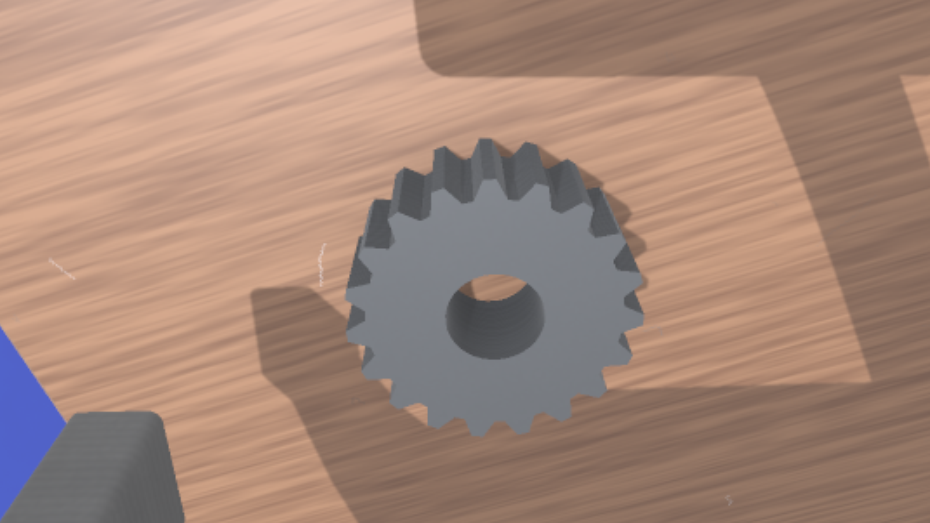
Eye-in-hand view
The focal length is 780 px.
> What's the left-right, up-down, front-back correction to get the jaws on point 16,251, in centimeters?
Left 7.8 cm, up 0.6 cm and forward 3.8 cm.
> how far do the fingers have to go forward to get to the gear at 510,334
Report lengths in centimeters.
2.9 cm.
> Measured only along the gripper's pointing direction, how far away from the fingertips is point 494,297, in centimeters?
3.9 cm.
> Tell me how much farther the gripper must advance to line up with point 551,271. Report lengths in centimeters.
2.4 cm.
